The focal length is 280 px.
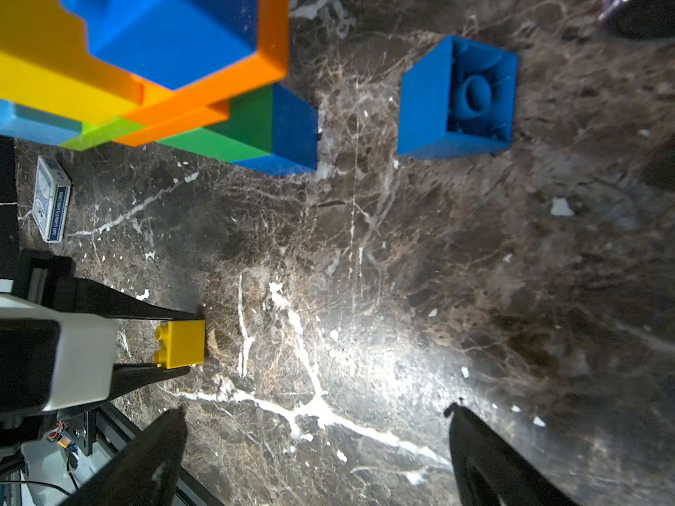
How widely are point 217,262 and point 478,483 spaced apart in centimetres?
19.3

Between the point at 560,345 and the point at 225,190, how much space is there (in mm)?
205

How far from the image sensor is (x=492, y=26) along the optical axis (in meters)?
0.12

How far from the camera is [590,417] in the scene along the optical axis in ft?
0.37

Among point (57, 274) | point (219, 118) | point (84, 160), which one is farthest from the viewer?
point (84, 160)

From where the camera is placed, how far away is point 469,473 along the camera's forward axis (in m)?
0.08

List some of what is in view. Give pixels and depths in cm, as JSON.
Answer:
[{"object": "small yellow brick", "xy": [180, 344], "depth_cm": 20.3}, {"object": "loose blue brick", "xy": [454, 95], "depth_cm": 11.2}]

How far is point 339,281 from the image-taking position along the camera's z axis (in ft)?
0.53

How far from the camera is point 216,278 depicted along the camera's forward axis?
21.3cm

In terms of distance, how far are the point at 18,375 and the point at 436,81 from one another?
190 millimetres

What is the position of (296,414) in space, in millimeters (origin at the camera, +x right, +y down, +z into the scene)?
(-27, 98, 180)

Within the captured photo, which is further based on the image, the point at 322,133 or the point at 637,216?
the point at 322,133

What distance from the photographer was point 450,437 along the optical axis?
94mm

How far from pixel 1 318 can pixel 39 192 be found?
0.40 meters

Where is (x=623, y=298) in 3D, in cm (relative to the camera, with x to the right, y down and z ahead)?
(9.9, 1.5, 10.8)

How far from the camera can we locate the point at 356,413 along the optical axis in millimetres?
159

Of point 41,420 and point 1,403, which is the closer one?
point 1,403

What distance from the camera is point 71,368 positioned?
0.361ft
